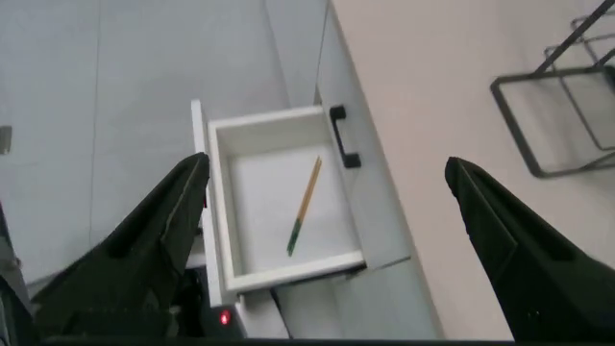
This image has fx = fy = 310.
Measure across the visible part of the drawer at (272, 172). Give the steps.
Real size ≈ 33.1 cm
Opposite edges: (265, 114), (287, 281)
Apparent size = √((287 - 265)² + (281 - 114)²) = 168 px
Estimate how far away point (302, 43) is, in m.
0.637
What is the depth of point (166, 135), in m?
1.166
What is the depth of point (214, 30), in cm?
135.4
